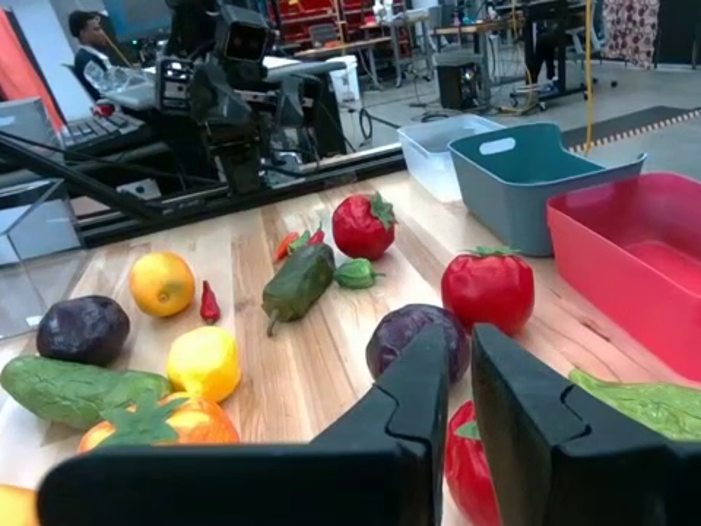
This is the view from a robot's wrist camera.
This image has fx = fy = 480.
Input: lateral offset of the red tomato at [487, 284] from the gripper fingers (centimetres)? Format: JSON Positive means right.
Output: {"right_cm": 3.8}
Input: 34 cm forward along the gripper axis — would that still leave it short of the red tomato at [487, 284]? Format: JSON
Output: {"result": false}
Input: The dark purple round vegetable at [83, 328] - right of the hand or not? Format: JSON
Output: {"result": false}
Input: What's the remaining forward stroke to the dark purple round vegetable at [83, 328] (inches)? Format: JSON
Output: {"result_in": 9.3}
